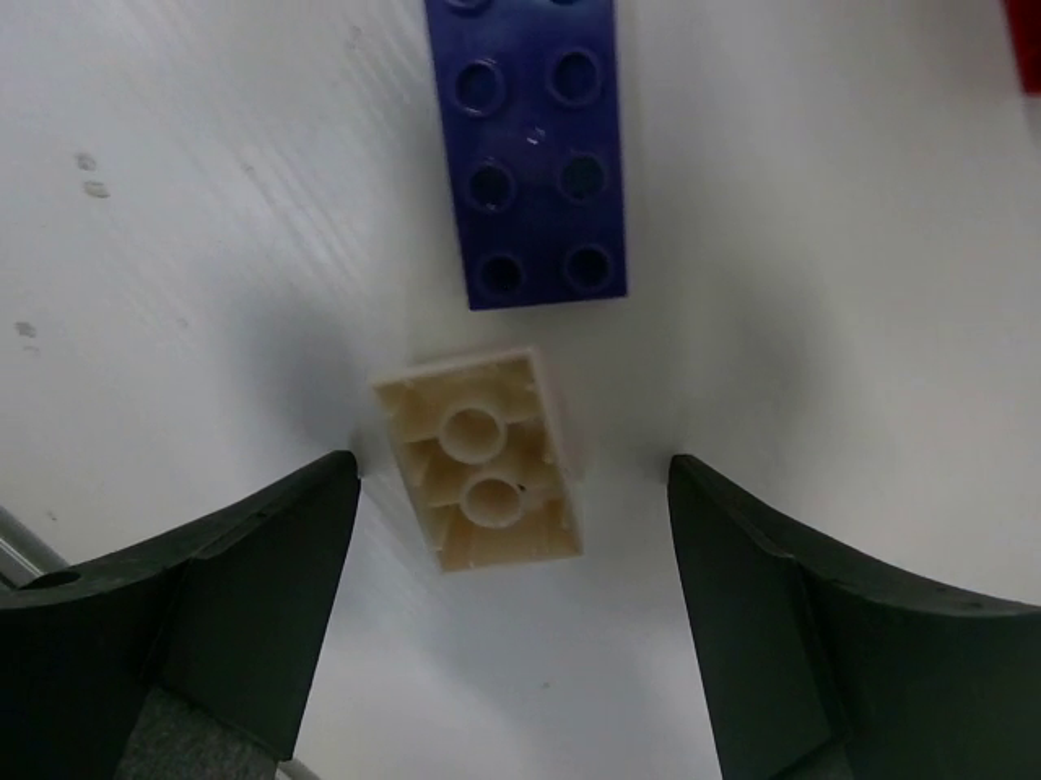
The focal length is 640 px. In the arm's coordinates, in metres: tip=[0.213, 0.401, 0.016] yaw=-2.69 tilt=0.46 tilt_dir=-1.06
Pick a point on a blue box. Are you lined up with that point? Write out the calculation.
Blue box: pixel (526, 72)
Where the gripper would land: (509, 467)
Offset right in the picture ≈ 0.006 m
Offset up in the picture ≈ 0.083 m
Picture right, in the arm's axes = (cos(yaw), sin(yaw)) = (cos(-2.69), sin(-2.69)) = (-0.900, -0.436)
Picture up, in the arm's axes = (-sin(yaw), cos(yaw)) = (0.436, -0.900)
Move = offset right × picture right + offset up × picture up = 0.006 × (-0.900, -0.436) + 0.083 × (0.436, -0.900) = (0.031, -0.077) m
Target = tip + move = (0.213, 0.401) + (0.031, -0.077) = (0.244, 0.324) m
Length of the move = √(0.031² + (-0.077)²) = 0.083 m
Lined up (within 0.02 m)? 0.083 ≥ 0.02, so no
